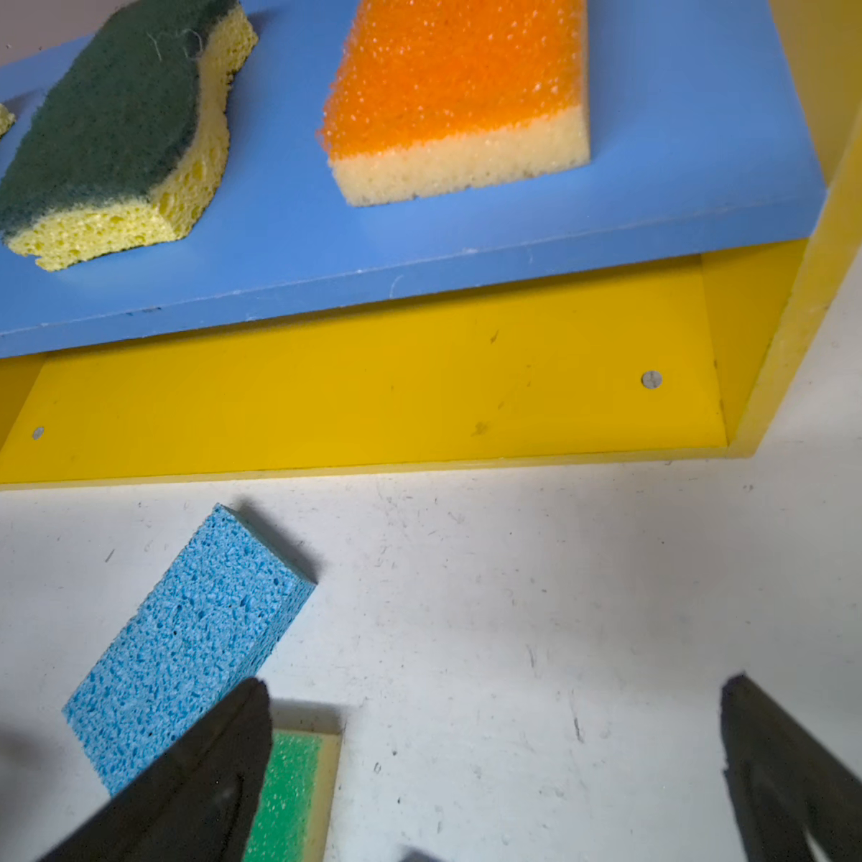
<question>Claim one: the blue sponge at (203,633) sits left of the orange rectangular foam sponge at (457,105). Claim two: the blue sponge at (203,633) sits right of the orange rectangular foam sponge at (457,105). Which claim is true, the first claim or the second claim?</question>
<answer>the first claim</answer>
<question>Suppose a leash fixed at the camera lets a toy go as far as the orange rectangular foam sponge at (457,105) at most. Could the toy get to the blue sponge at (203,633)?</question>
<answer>no</answer>
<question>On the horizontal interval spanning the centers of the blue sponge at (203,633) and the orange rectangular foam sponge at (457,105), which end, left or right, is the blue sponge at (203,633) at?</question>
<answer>left</answer>
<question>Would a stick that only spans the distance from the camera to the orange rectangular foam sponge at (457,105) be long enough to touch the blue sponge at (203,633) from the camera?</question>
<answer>no</answer>
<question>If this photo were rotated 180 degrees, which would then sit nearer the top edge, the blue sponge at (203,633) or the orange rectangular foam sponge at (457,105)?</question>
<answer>the blue sponge</answer>
